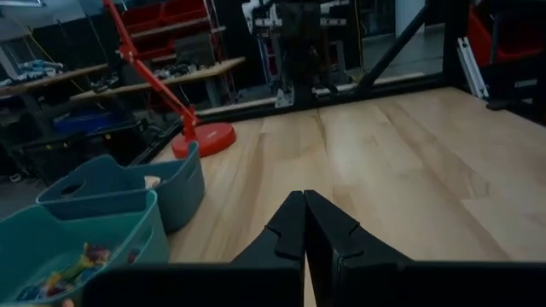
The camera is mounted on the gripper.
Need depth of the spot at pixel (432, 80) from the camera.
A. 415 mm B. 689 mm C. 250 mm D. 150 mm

B

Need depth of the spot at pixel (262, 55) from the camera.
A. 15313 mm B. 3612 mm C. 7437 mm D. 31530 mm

B

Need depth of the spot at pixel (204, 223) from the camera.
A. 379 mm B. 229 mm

A

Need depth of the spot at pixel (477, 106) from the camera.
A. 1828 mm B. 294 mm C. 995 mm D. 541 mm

D

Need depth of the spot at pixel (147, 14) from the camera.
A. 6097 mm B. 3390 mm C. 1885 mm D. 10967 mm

B

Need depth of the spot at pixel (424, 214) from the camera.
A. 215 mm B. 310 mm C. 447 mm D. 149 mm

B

